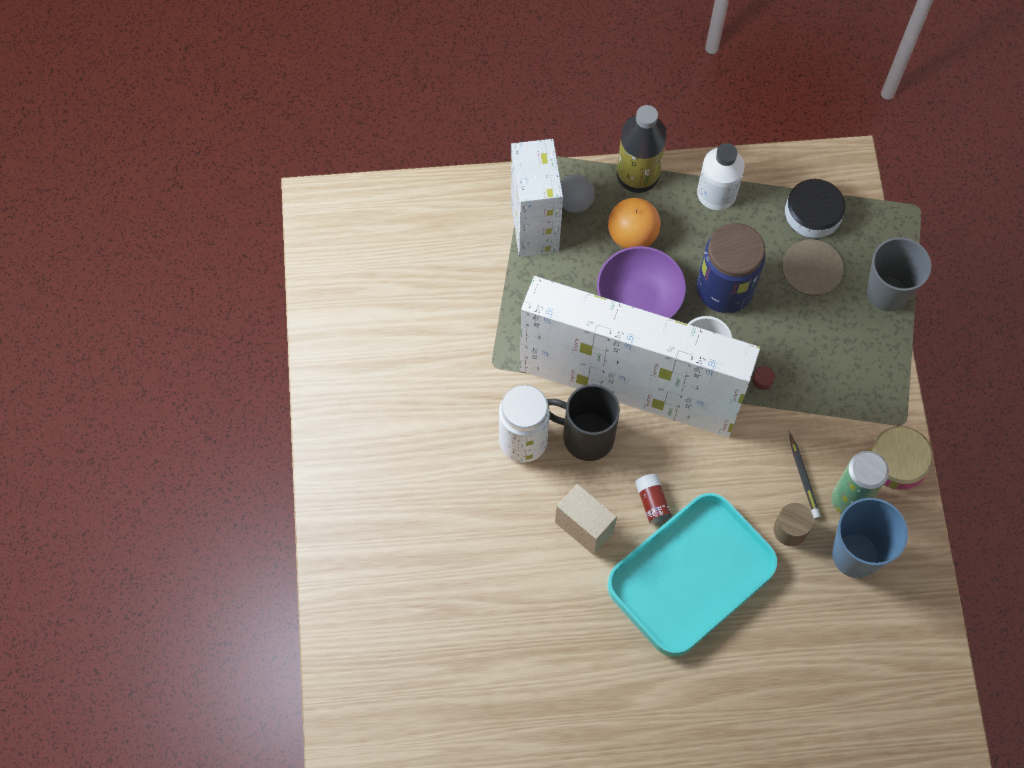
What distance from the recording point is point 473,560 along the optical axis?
2312 mm

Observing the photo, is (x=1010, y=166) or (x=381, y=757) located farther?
(x=1010, y=166)

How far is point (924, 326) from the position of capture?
10.961ft

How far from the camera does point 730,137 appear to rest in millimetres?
3497

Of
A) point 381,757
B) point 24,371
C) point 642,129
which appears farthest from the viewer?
point 24,371

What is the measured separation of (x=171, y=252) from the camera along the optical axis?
3389 millimetres

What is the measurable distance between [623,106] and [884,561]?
152.6 centimetres

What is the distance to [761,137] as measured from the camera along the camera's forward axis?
3.50 meters

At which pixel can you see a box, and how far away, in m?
(536, 197), 2.325 m

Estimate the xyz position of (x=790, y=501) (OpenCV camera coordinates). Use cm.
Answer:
(38.7, 16.3, 234.7)

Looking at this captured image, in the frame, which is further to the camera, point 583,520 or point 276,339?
point 276,339

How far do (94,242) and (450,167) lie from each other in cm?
113.8

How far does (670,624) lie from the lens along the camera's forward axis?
2.28 metres

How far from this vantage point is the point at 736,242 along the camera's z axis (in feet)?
7.70

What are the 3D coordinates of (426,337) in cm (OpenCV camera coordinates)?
(-12.3, -6.7, 243.5)

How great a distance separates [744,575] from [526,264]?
1.823 feet

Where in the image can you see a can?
[860, 479]

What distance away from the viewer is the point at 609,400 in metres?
2.31

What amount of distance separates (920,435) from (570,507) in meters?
0.51
